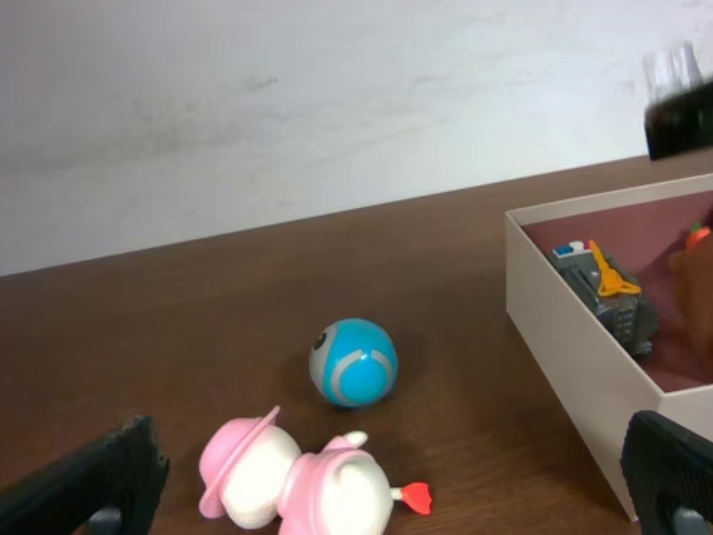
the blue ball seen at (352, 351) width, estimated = 5.5 cm
